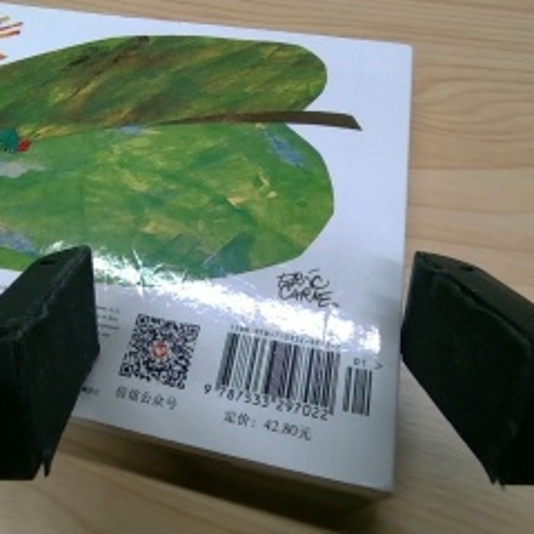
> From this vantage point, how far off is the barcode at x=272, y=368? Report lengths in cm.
9.1cm.
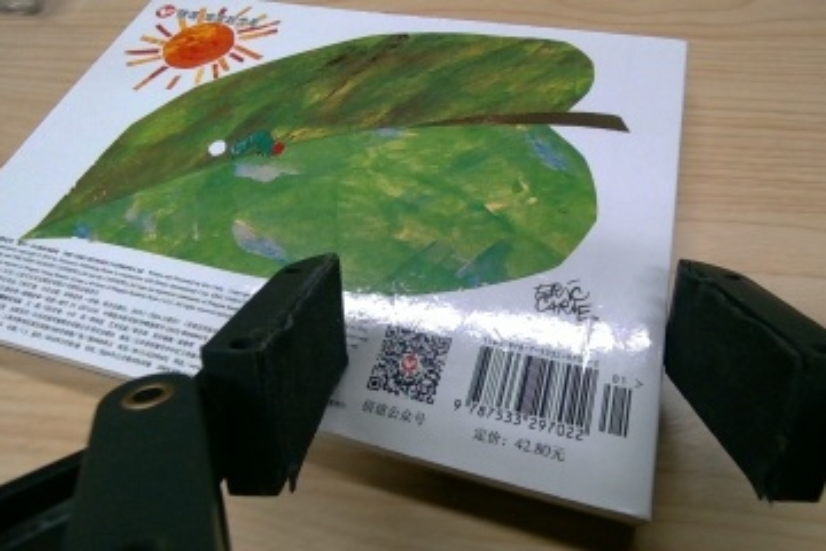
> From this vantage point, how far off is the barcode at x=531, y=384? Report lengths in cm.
9.0cm.
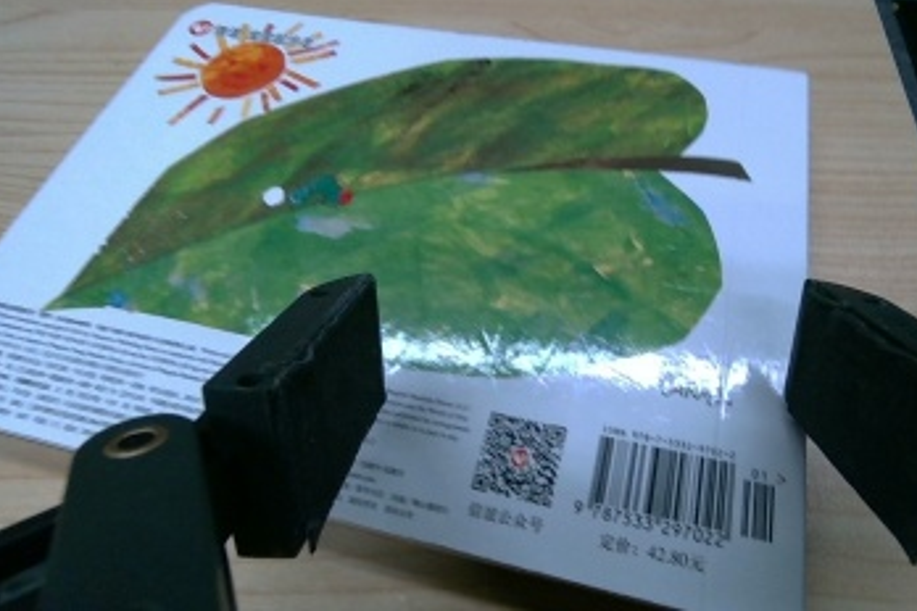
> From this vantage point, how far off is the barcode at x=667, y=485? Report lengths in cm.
9.9cm.
